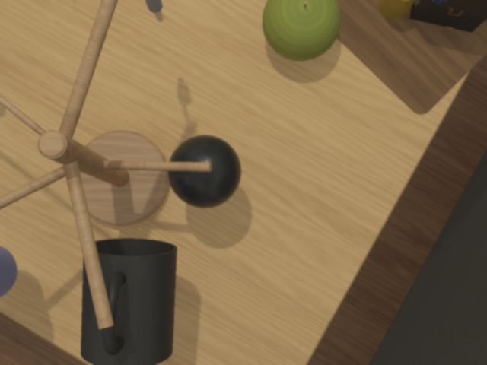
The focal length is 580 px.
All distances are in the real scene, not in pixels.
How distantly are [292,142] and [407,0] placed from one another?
182 millimetres

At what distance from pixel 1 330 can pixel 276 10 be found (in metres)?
1.179

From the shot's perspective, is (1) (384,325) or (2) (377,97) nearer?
(2) (377,97)

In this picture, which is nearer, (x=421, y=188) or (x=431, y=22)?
(x=431, y=22)

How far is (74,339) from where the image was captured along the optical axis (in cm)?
59.6

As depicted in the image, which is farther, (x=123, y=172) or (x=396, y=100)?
(x=396, y=100)

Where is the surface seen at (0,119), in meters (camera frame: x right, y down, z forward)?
(-0.259, -0.067, 0.618)

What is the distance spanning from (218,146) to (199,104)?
13.0 centimetres

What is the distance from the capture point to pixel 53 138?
1.267ft

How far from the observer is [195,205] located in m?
0.513

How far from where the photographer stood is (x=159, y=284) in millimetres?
460

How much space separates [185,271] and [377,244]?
919mm

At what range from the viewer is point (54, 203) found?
0.609 metres

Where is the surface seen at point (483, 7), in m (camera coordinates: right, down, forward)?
(0.233, -0.170, 0.563)

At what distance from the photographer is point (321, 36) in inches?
22.08

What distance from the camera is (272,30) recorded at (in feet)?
1.862

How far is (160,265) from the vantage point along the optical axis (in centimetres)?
45.9
